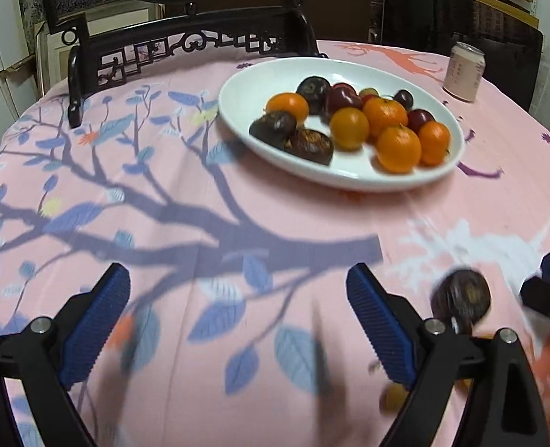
(1) Who's closer to the camera, the pale drink can at pixel (463, 72) or the white oval plate at pixel (237, 99)?
A. the pale drink can
B. the white oval plate
Solution: B. the white oval plate
(2) Is the loose dark fruit at pixel (461, 295) at a shallower depth than pixel (410, 17)?
A. No
B. Yes
Solution: B. Yes
(3) am i right that pixel (333, 109) is further from camera than pixel (211, 213)
A. No
B. Yes
Solution: B. Yes
(4) Let me know the depth of pixel (5, 54).
A. 1.254 metres
B. 0.681 metres
Solution: B. 0.681 metres
(5) Which sits in front relative to the camera, pixel (328, 97) or pixel (141, 292)?
A. pixel (141, 292)
B. pixel (328, 97)
Solution: A. pixel (141, 292)
